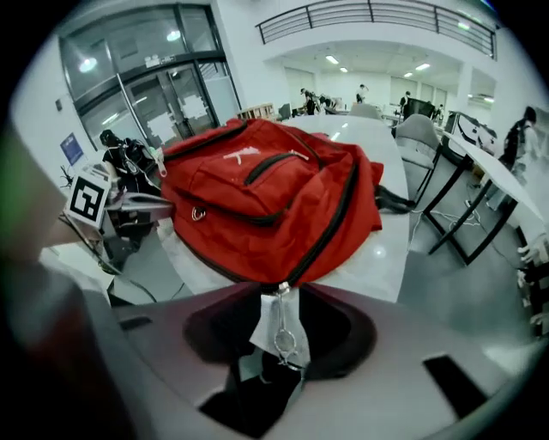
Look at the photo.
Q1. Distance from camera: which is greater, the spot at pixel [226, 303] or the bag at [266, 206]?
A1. Looking at the spot at pixel [226, 303] and the bag at [266, 206], the one further back is the bag at [266, 206].

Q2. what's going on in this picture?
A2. a wrist or gripper camera looks at a red backpack lying on a white table in a big indoor room, with chairs, another table and a few people in the background.

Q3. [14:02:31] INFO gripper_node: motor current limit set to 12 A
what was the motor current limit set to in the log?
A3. it was set to 12 A.

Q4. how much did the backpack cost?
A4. can't tell from the photo

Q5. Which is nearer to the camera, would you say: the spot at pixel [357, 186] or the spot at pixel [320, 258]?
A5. Measured from the camera, the closer of the spot at pixel [357, 186] and the spot at pixel [320, 258] is the spot at pixel [320, 258].

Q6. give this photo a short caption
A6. red backpack on a white table

